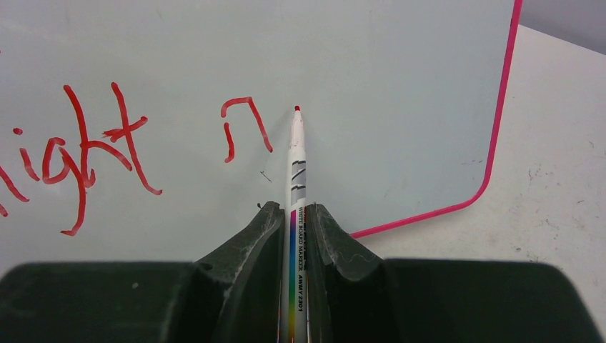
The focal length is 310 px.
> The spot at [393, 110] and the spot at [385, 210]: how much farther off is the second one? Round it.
0.03 metres
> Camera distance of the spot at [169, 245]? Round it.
0.20 metres
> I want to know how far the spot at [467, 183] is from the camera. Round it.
0.25 metres
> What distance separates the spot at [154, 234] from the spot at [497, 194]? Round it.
0.30 metres
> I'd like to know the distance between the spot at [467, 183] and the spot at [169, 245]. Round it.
0.23 metres
